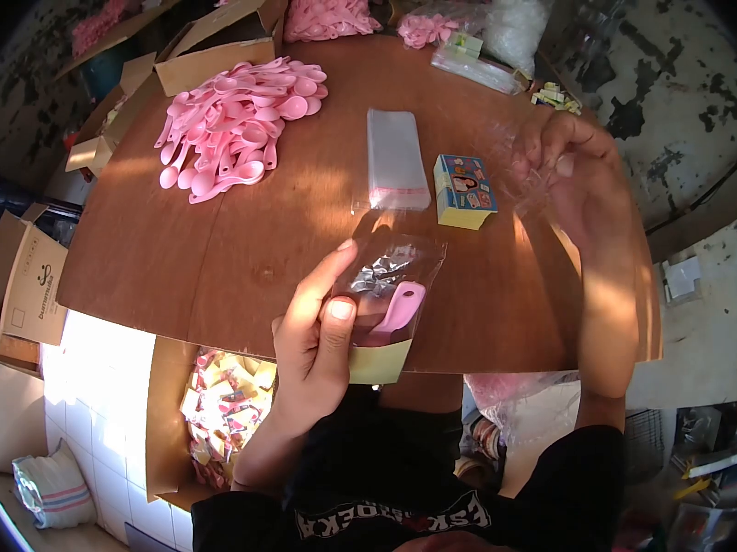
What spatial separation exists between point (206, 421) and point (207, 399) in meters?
0.093

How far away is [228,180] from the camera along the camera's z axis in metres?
0.339

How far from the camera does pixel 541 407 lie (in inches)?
17.58

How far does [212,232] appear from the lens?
1.063 feet

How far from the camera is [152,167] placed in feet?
1.161

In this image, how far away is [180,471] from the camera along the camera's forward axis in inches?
27.47

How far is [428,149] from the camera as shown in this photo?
16.09 inches

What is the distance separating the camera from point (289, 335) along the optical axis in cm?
17.4

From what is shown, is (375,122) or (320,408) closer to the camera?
(320,408)

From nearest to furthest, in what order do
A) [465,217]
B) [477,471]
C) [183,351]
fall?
[465,217], [183,351], [477,471]

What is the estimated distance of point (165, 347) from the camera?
709 millimetres

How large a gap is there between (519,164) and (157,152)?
0.531m

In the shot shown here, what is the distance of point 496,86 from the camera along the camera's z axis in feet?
1.655

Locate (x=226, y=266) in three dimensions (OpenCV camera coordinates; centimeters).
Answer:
(-16.8, -1.2, 31.1)

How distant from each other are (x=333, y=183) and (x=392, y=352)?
0.242 meters

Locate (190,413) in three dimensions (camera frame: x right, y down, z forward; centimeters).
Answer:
(-61.9, 46.9, 76.1)

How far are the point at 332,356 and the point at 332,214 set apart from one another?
0.707 ft

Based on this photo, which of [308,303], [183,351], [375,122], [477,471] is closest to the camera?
[308,303]

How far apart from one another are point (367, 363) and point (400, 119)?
37.5 cm

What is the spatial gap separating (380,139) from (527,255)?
0.904 ft

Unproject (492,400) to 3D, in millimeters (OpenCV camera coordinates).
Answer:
(272, 274, 545)

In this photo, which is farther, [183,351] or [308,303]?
[183,351]
